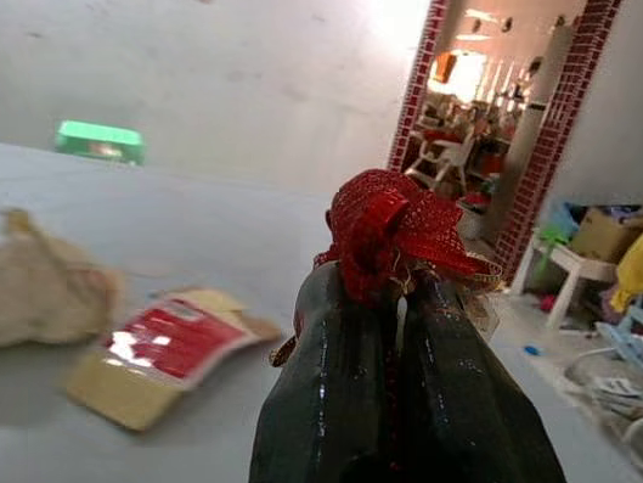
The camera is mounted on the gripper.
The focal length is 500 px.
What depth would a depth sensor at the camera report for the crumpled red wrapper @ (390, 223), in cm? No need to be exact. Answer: From where the picture was taken, the crumpled red wrapper @ (390, 223) is about 9 centimetres away.
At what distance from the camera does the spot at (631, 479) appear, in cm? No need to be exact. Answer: Relative to the camera, the spot at (631, 479) sits at a depth of 35 centimetres.
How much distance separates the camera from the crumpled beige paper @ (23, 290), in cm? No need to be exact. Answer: From where the picture was taken, the crumpled beige paper @ (23, 290) is about 33 centimetres away.
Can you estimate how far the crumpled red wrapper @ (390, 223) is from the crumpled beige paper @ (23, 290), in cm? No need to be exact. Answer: Going straight from the crumpled beige paper @ (23, 290) to the crumpled red wrapper @ (390, 223) covers 32 centimetres.
